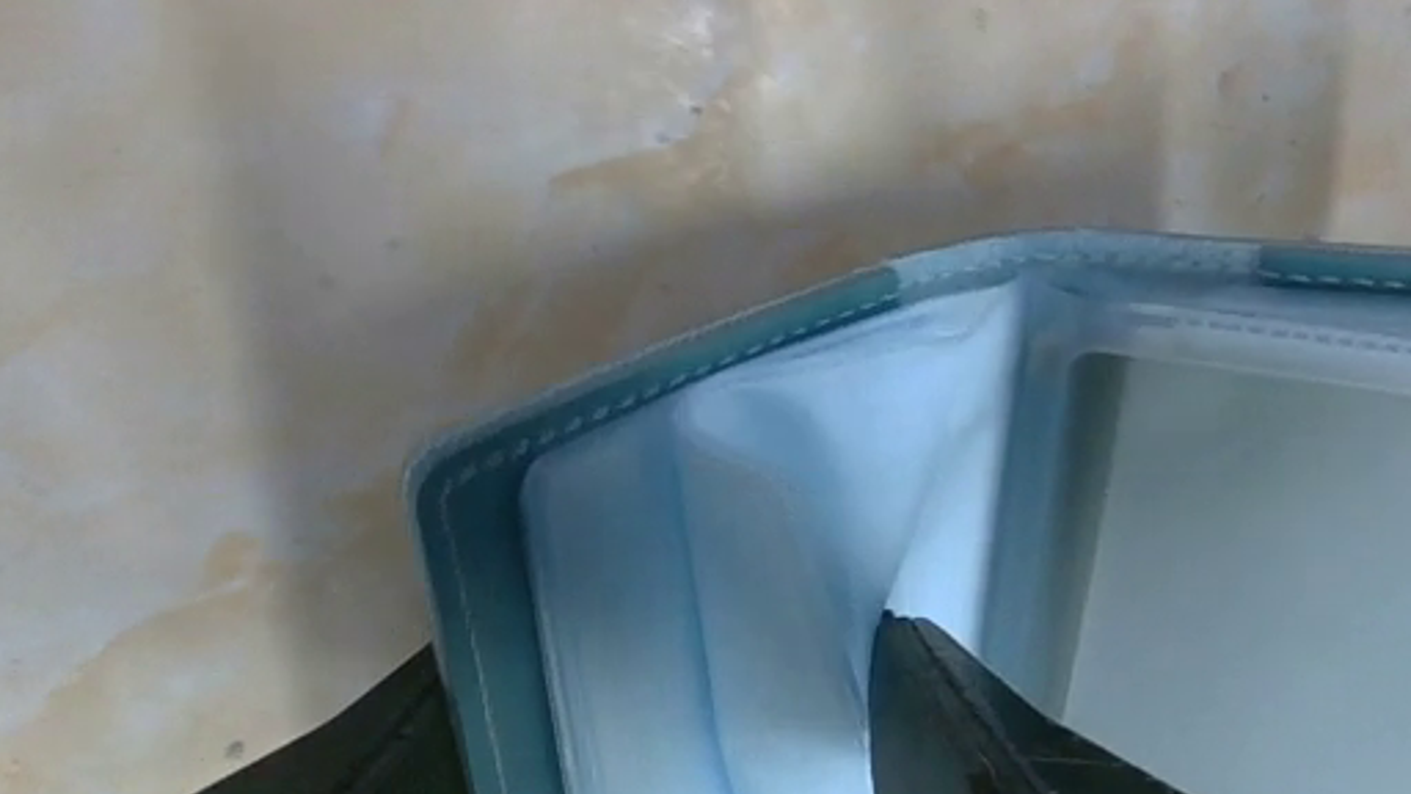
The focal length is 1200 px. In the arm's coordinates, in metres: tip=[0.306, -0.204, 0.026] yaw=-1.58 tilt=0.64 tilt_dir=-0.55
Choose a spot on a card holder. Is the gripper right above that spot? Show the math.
Card holder: at (1296, 519)
Going straight down, the gripper lands at: (686, 648)
Offset right in the image ≈ 0.058 m
Offset up in the image ≈ 0.022 m
Image right, in the arm's axes = (cos(yaw), sin(yaw)) = (cos(-1.58), sin(-1.58)) = (-0.009, -1.000)
Image up, in the arm's axes = (-sin(yaw), cos(yaw)) = (1.000, -0.009)
Move = offset right * image right + offset up * image up = 0.058 * (-0.009, -1.000) + 0.022 * (1.000, -0.009) = (0.021, -0.058) m
Goal = tip + move = (0.306, -0.204) + (0.021, -0.058) = (0.327, -0.262) m
Distance to move = sqrt(0.021^2 + (-0.058)^2) = 0.062 m
Lined up (within 0.02 m)? 0.062 >= 0.02, so no
